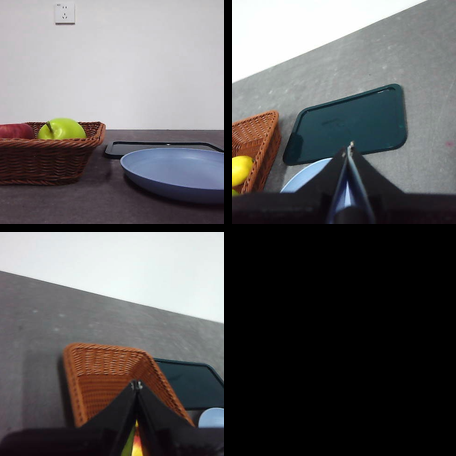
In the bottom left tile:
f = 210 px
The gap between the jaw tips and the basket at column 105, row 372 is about 33 cm.
